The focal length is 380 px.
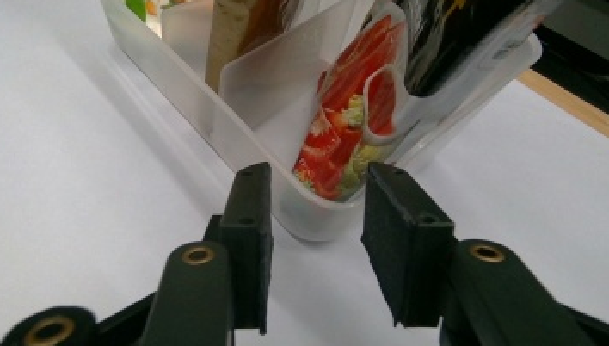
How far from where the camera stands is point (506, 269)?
6.6 cm

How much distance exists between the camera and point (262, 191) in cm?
8.7

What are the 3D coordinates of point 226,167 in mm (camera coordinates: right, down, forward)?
(-46, -3, 216)

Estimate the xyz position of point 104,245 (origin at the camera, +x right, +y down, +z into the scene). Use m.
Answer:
(-0.096, 0.035, 0.174)

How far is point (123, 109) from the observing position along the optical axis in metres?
0.225

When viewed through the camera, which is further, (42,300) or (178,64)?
(178,64)

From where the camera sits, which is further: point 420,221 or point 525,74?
point 525,74

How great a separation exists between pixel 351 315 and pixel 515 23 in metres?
0.139

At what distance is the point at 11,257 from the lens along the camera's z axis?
0.162 meters

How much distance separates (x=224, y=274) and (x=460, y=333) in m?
0.044

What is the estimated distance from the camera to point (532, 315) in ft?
0.183

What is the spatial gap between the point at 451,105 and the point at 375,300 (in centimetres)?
10.6

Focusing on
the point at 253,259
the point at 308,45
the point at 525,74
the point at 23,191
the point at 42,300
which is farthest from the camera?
the point at 525,74

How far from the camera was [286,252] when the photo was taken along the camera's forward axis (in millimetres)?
193

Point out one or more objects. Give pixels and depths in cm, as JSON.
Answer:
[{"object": "black-red packet", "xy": [473, 19], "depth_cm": 9.9}]

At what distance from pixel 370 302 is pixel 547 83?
33.1 cm

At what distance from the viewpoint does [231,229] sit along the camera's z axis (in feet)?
0.236

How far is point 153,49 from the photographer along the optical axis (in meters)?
0.201
